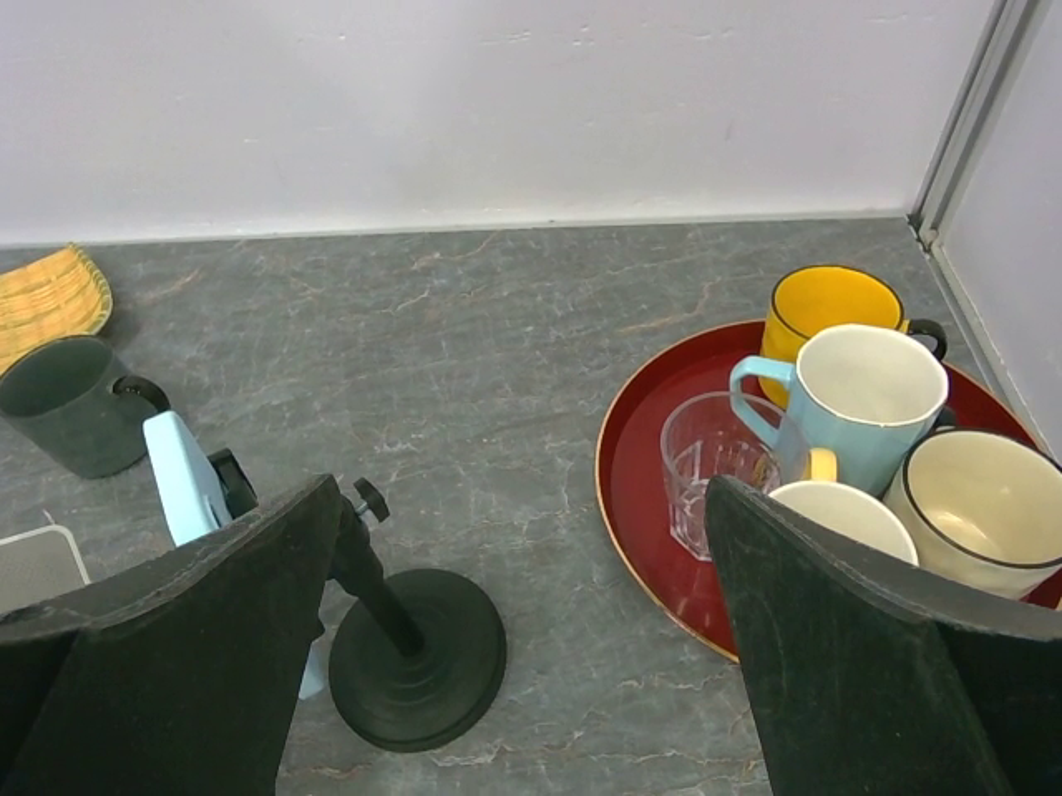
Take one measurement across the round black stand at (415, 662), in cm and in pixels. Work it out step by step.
True span ~ 11.0 cm
Edge pixels: (351, 727), (485, 593)
Span in pixels = sqrt((485 - 351)**2 + (727 - 593)**2) = 190 px
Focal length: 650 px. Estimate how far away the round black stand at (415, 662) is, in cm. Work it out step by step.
Distance from the camera = focal length * true span / span in pixels = 650 * 11.0 / 190 = 37.6 cm
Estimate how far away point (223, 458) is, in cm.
28.5
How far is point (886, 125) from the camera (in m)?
0.628
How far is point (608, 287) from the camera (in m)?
0.630
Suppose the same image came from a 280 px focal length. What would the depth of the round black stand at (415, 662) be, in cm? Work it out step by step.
Distance from the camera = focal length * true span / span in pixels = 280 * 11.0 / 190 = 16.2 cm
